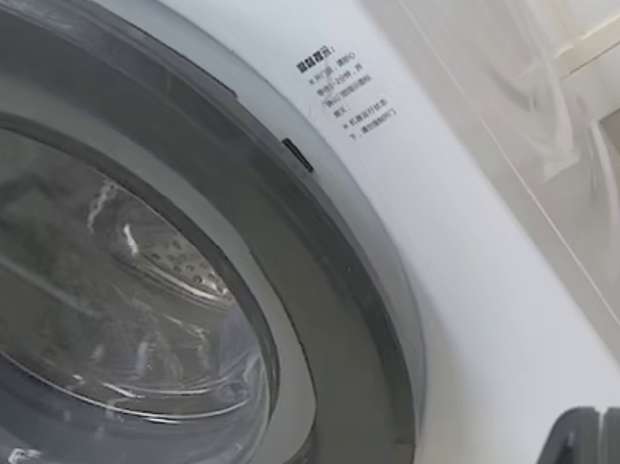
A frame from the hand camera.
Prompt: Estimate the true distance between the surface at (473, 435) and the surface at (64, 461). Give it in inches.
Response: They're about 11.9 inches apart.

Prompt: What's the distance from my viewpoint to the surface at (64, 461) (inches)?
Response: Estimated at 23.9 inches.

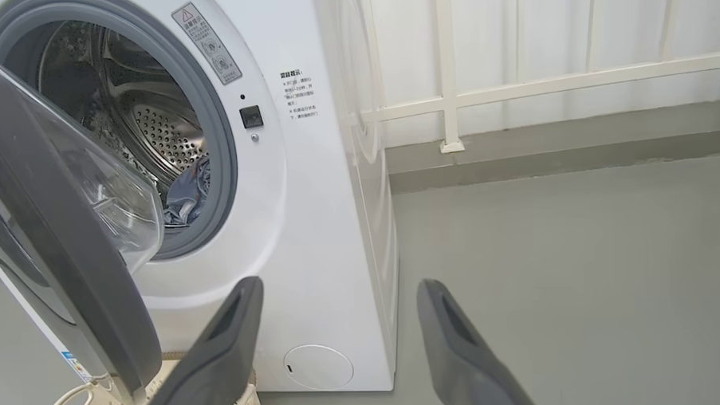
Prompt: Estimate the true distance between the surface at (608, 206) and the white railing at (536, 83). Give it in inches.
Response: They're about 14.8 inches apart.

Prompt: What's the distance from my viewpoint to the white railing at (536, 83) (inches)?
Response: Estimated at 42.7 inches.

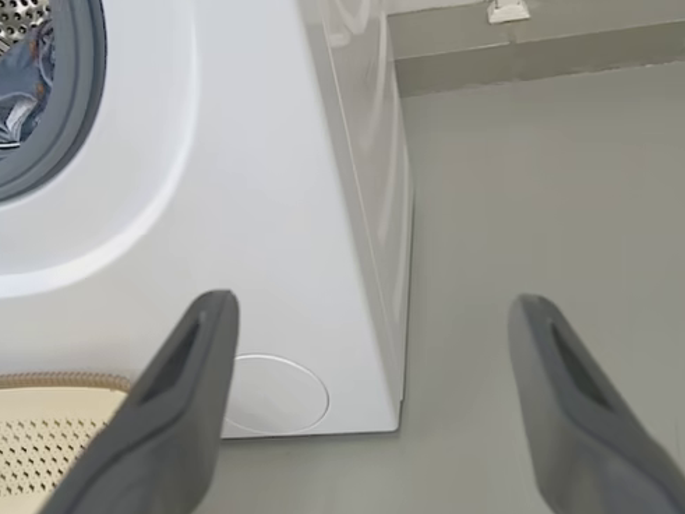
Prompt: Estimate the true distance between the surface at (3, 252) and the white washing machine at (243, 159). Give it in inches.
Response: They're about 9.0 inches apart.

Prompt: What's the distance from my viewpoint to the white washing machine at (243, 159) (inches)?
Response: Estimated at 16.8 inches.

